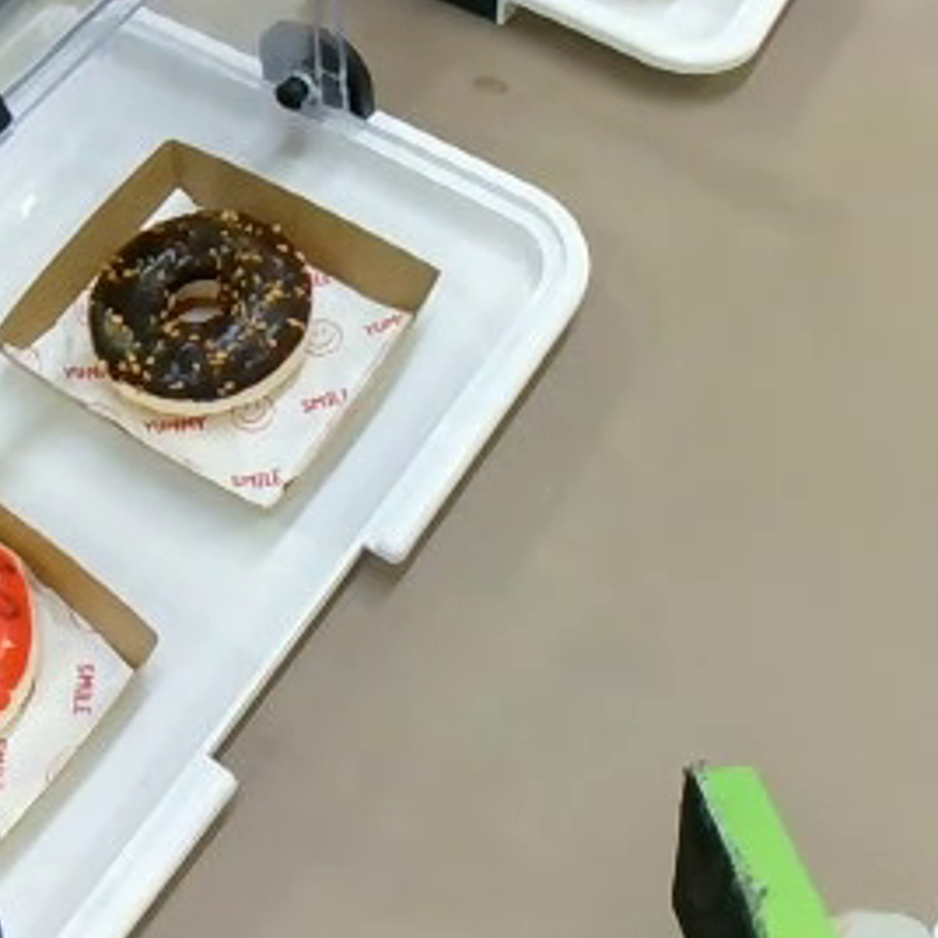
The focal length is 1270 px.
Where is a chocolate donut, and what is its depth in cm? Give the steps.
Pixel: (201, 313)
Endpoints: (92, 313), (309, 313)
Apparent span = 309 - 92 = 217 px
True span ≈ 9.0 cm
Distance = focal length · true span / apparent span = 1270 · 9.0 / 217 = 52.7 cm
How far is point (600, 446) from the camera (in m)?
0.514
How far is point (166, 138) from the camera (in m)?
0.586
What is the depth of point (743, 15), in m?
0.588
